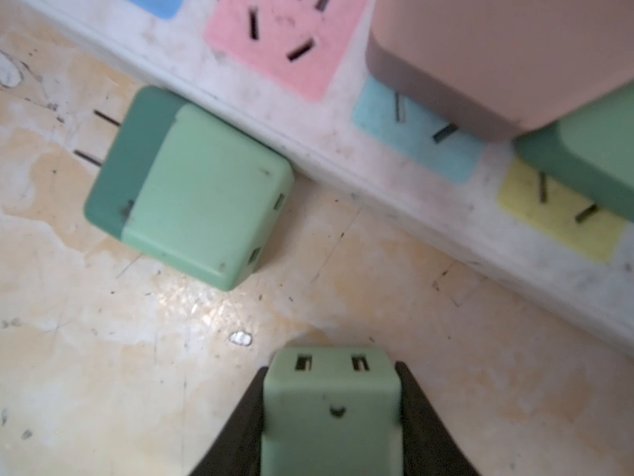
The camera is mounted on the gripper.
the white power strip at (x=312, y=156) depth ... 6.9 centimeters.
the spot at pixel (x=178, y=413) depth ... 10.2 centimeters.
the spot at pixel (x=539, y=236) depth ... 6.7 centimeters.
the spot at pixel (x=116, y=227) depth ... 7.3 centimeters.
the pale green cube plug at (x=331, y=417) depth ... 7.3 centimeters.
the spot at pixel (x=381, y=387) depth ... 7.4 centimeters.
